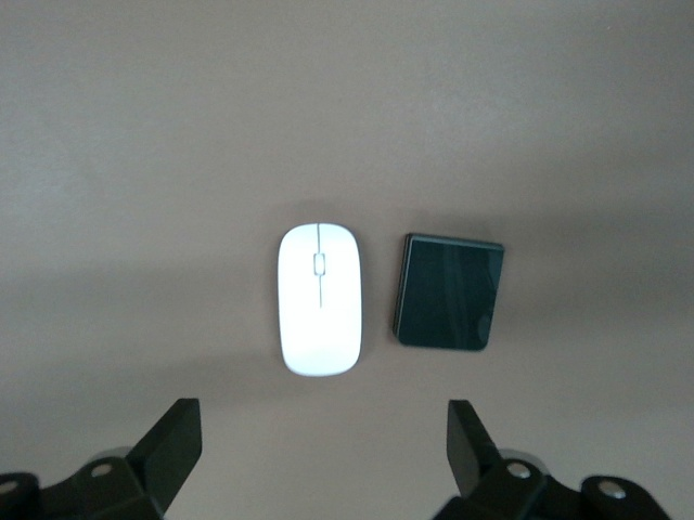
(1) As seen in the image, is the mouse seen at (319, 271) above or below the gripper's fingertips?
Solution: above
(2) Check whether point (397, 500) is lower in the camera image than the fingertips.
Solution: yes
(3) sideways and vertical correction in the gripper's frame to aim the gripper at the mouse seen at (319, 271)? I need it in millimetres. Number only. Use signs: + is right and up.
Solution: -11, 47
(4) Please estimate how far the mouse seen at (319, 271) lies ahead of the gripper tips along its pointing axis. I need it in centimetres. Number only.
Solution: 12.6
